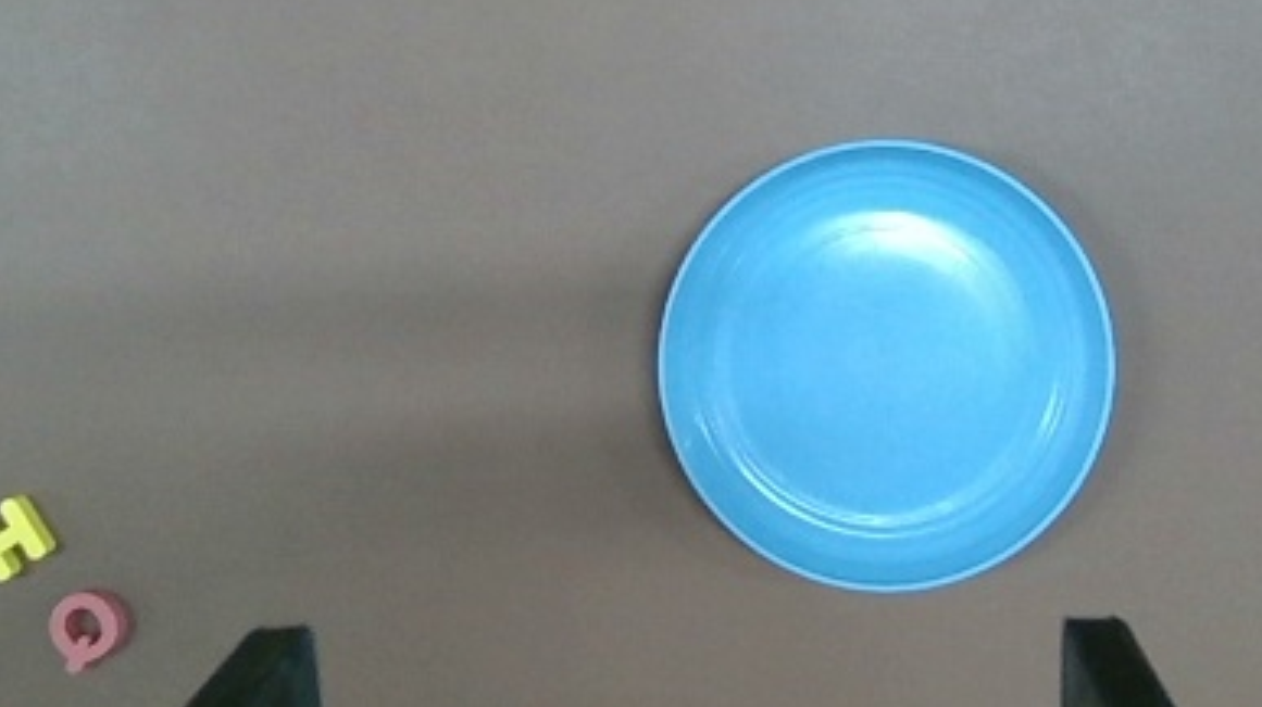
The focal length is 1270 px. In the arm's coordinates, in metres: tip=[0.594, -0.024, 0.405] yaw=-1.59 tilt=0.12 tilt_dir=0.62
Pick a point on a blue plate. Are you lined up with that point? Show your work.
Blue plate: pixel (885, 369)
Going straight down, the gripper lands at: (807, 292)
Gap right in the image ≈ 0.035 m
Gap up in the image ≈ -0.035 m
Image right, in the arm's axes = (cos(yaw), sin(yaw)) = (cos(-1.59), sin(-1.59)) = (-0.019, -1.000)
Image up, in the arm's axes = (-sin(yaw), cos(yaw)) = (1.000, -0.019)
Move = gap right · image right + gap up · image up = 0.035 · (-0.019, -1.000) + (-0.035) · (1.000, -0.019) = (-0.036, -0.034) m
Target = tip + move = (0.594, -0.024) + (-0.036, -0.034) = (0.558, -0.058) m
Length of the move = √((-0.036)² + (-0.034)²) = 0.050 m
Lined up (within 0.02 m)? 0.050 ≥ 0.02, so no
